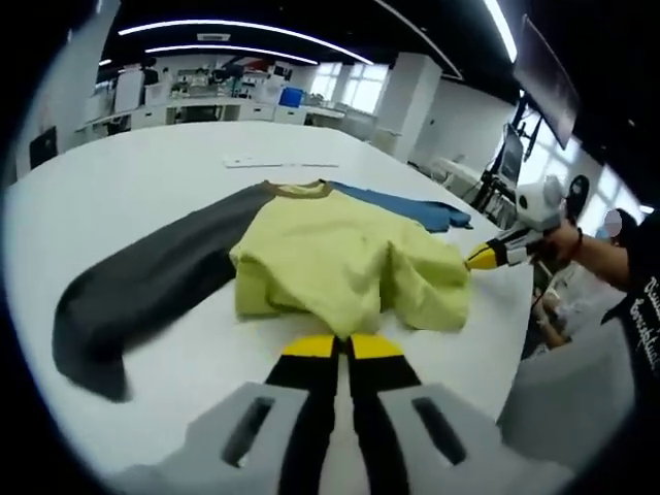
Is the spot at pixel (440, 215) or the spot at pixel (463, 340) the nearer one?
The spot at pixel (463, 340)
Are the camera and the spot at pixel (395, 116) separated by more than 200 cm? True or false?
True
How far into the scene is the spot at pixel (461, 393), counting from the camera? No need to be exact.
14 cm
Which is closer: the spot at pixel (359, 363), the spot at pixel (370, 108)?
The spot at pixel (359, 363)
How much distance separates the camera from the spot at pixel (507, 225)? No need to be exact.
163 cm
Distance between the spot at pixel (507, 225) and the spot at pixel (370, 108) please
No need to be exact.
425 cm
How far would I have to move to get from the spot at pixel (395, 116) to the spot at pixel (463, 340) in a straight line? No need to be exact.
438 cm
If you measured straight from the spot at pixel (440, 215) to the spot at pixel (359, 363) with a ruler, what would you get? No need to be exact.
45 cm
